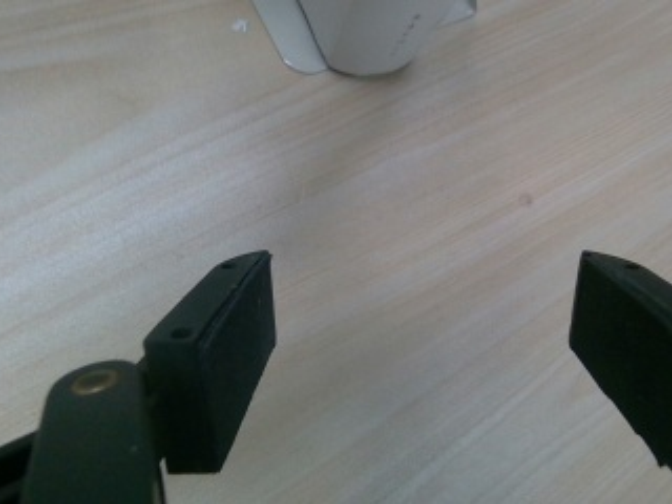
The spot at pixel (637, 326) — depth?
I'd estimate 7.4 cm.
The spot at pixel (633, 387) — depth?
I'd estimate 7.6 cm.
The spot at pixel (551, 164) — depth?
I'd estimate 18.6 cm.
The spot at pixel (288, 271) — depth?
I'd estimate 15.7 cm.
